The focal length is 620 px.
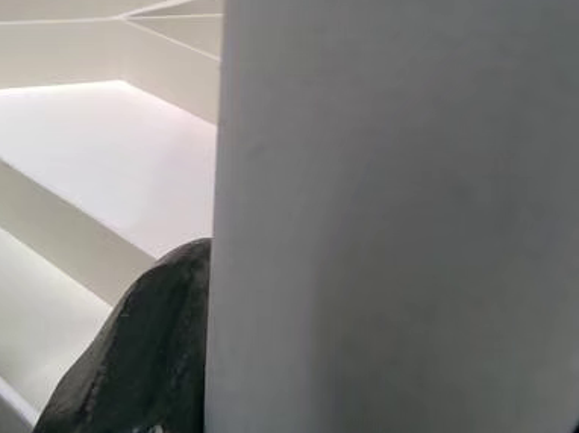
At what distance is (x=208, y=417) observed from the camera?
63 millimetres

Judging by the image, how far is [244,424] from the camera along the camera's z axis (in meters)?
0.059

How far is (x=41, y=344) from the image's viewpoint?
0.154m

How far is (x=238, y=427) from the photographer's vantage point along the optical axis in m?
0.060

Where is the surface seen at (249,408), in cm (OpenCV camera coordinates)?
(-0.4, 1.8, 5.8)

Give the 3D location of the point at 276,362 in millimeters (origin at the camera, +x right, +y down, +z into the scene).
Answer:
(-1, 13, 55)

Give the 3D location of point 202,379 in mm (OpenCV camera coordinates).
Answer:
(-9, 16, 63)

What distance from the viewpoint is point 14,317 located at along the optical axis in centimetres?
16.0

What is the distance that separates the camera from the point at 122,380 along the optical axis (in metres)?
0.061

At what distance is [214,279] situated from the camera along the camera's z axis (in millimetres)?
58

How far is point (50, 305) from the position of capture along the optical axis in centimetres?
16.4

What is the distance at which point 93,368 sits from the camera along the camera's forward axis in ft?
0.208

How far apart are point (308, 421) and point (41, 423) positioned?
0.026 m
